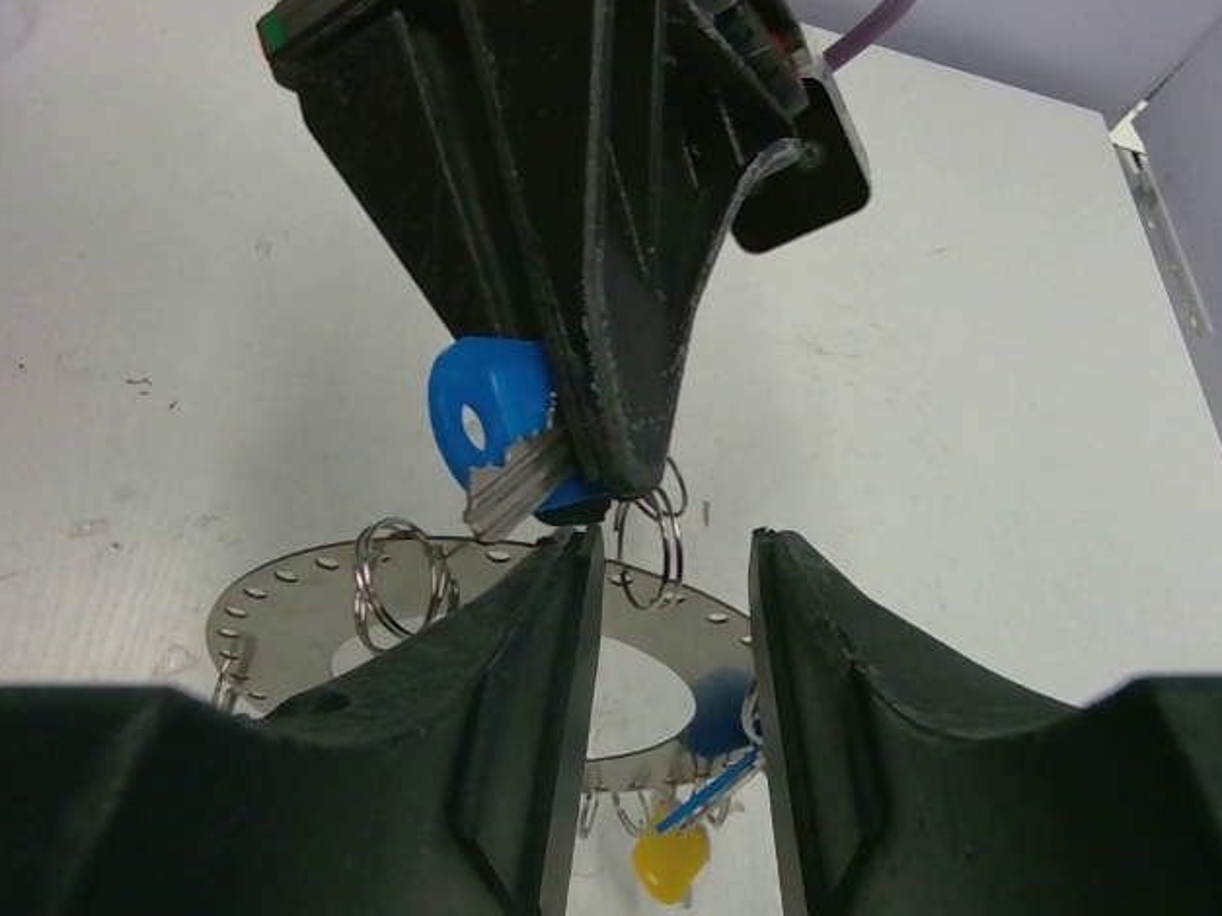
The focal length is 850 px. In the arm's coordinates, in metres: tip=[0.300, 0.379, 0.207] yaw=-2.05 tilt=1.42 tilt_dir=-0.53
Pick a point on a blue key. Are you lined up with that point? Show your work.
Blue key: at (482, 414)
Where the gripper would land if lowered straight down: (498, 758)
Gap right in the image: about -0.039 m
Gap up in the image: about -0.007 m, after correcting for the viewing angle (in raw pixels, the point is above the landing spot)
Image right, in the arm's axes = (cos(yaw), sin(yaw)) = (cos(-2.05), sin(-2.05)) = (-0.461, -0.887)
Image up, in the arm's axes = (-sin(yaw), cos(yaw)) = (0.887, -0.461)
Move = gap right * image right + gap up * image up = -0.039 * (-0.461, -0.887) + (-0.007) * (0.887, -0.461) = (0.012, 0.038) m
New position = tip + move = (0.300, 0.379) + (0.012, 0.038) = (0.312, 0.417) m
Distance to move = sqrt(0.012^2 + 0.038^2) = 0.040 m
Lined up (within 0.02 m)? 0.040 >= 0.02, so no
